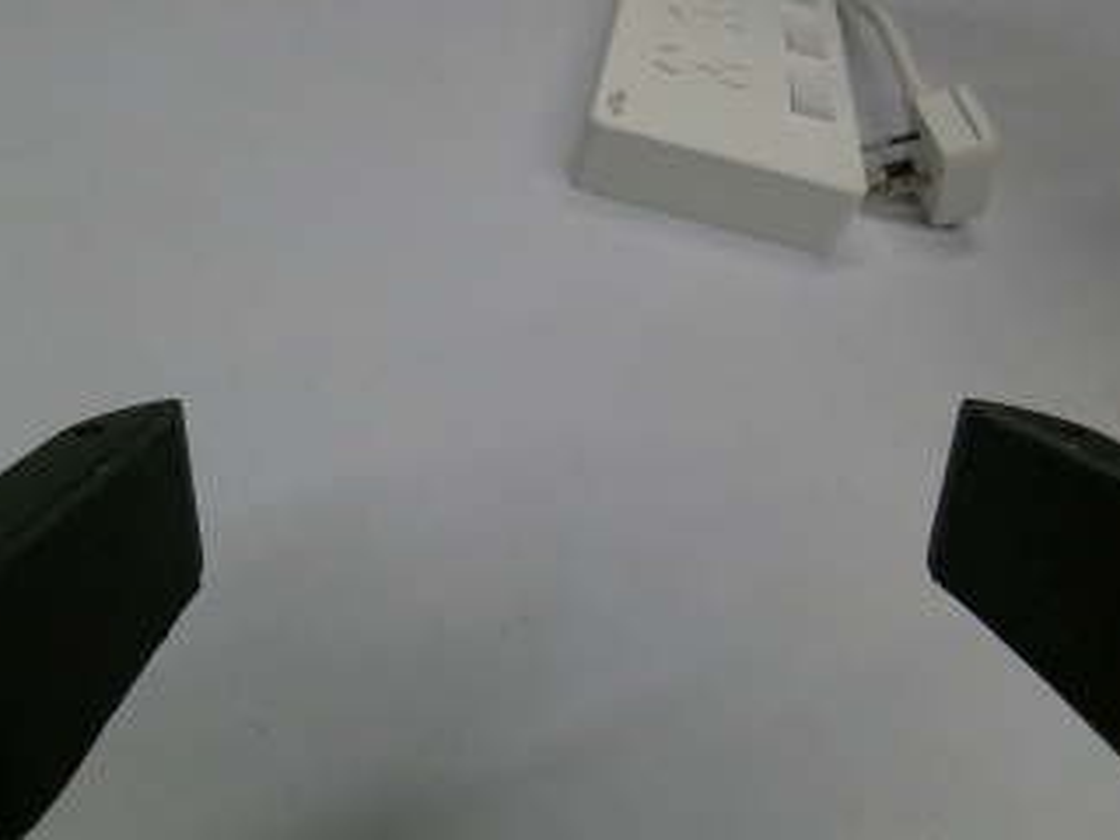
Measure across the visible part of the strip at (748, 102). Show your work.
Physical size: about 13.1 cm
Endpoints: (603, 64), (996, 167)
Size in the image = sqrt((996 - 603)^2 + (167 - 64)^2) = 406 px
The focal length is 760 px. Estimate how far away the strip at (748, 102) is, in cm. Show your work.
Depth = focal length * physical size / size in the image = 760 * 13.1 / 406 = 24.5 cm
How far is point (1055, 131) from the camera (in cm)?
33.2
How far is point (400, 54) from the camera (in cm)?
27.3
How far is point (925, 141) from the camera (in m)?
0.250
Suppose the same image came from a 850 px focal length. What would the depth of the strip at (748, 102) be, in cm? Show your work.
Depth = focal length * physical size / size in the image = 850 * 13.1 / 406 = 27.4 cm
